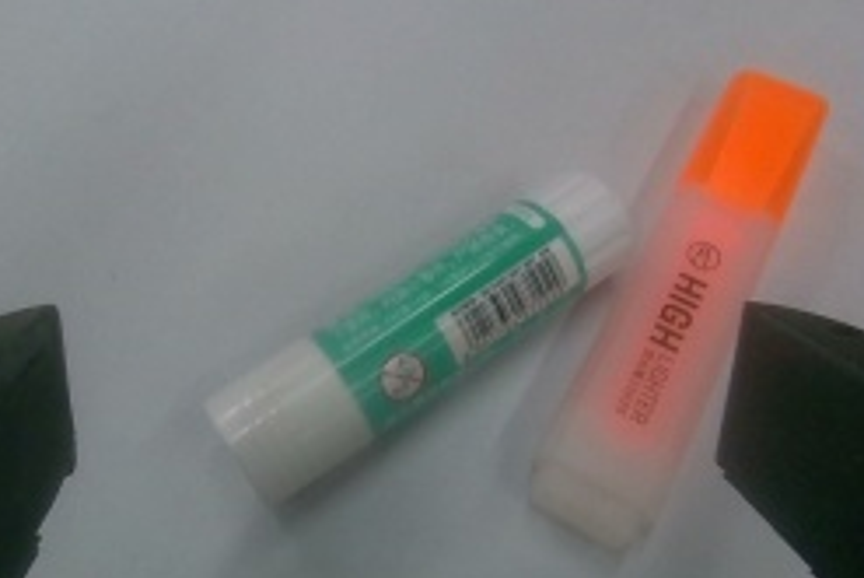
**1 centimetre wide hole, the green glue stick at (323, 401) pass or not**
no

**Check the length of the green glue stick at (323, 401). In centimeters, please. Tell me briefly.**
Somewhere around 9.4 centimetres.

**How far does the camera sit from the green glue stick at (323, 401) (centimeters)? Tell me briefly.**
14.5 centimetres or so.

